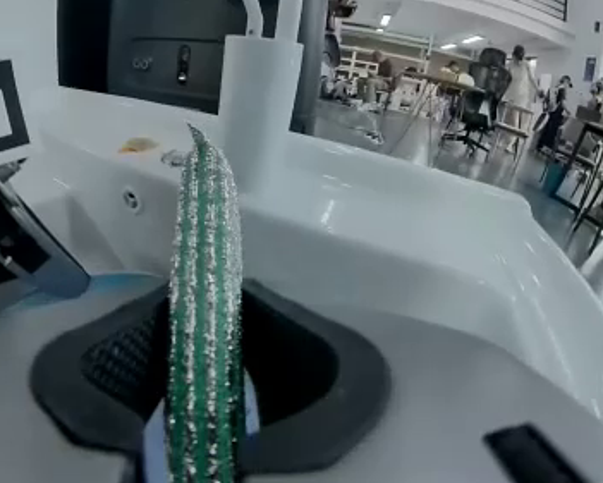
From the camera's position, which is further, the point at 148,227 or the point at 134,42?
the point at 134,42

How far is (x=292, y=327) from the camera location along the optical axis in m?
0.08

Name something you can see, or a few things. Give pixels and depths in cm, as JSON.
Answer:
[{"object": "scrubber", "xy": [203, 293], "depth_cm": 8.0}]

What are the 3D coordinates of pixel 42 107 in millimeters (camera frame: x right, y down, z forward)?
(-384, -178, 221)

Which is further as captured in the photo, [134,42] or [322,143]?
[134,42]

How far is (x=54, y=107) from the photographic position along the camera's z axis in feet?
0.75

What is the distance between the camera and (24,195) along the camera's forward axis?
0.18 m

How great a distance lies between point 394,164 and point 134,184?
0.24 meters

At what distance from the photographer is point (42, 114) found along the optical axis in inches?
8.20

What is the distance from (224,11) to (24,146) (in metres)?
0.49

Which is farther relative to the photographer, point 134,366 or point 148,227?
point 148,227

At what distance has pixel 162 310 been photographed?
3.15 inches

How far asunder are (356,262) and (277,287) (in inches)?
2.38

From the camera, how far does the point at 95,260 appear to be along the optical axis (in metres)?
0.24

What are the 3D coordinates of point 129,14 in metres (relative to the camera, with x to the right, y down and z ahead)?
(-0.367, -0.503, 0.341)

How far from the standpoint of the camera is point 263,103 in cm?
15.0

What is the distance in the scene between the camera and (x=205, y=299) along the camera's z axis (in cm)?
8.0

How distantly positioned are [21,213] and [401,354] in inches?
10.82
